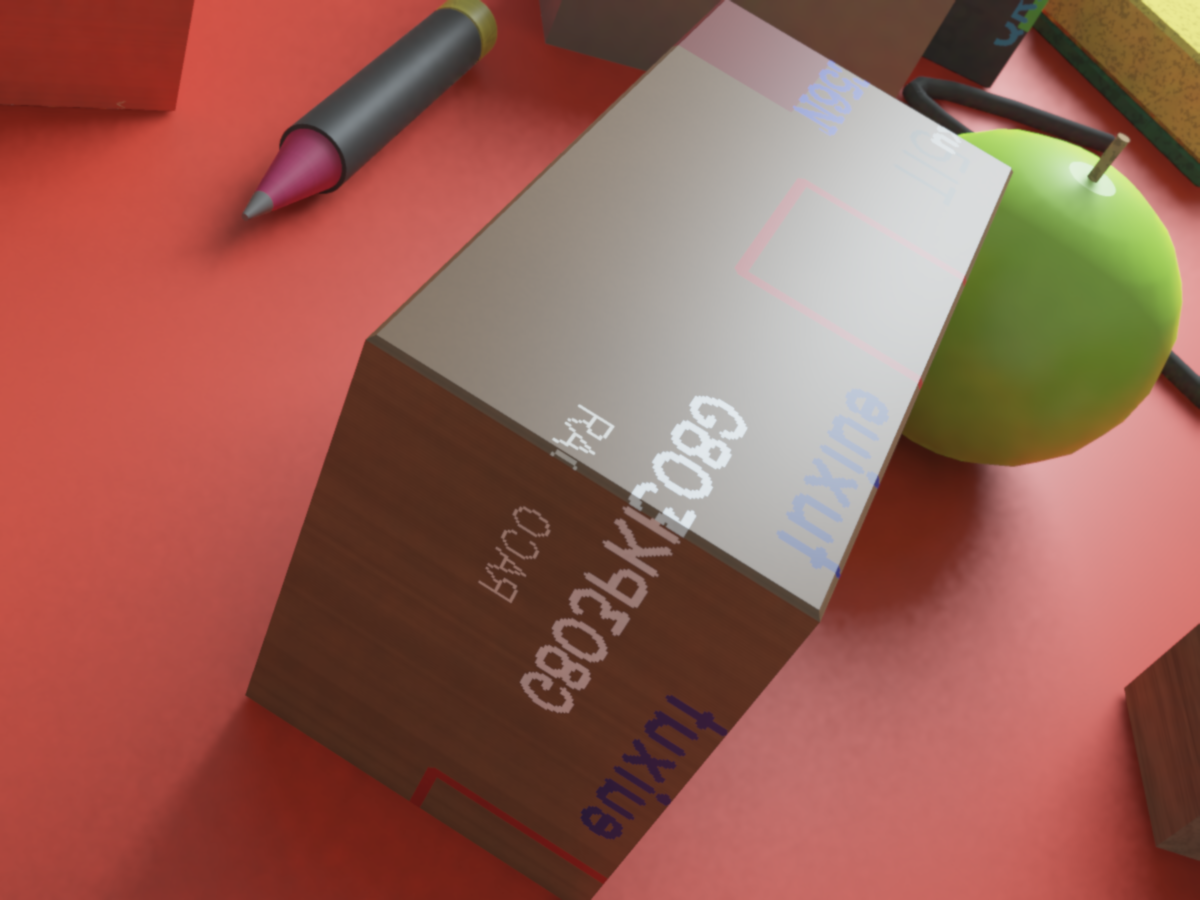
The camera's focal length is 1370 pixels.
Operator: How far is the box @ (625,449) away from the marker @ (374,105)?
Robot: My estimate is 16.2 centimetres.
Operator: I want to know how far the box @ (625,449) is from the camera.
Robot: About 15.6 centimetres from the camera.
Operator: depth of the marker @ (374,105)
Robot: Depth: 29.1 centimetres.
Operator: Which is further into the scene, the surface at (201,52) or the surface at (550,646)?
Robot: That would be the surface at (201,52).
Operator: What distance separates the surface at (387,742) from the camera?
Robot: It's roughly 19.7 centimetres from the lens.
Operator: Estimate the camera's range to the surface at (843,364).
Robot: 18.2 centimetres or so.
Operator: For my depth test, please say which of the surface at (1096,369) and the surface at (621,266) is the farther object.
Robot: That's the surface at (1096,369).
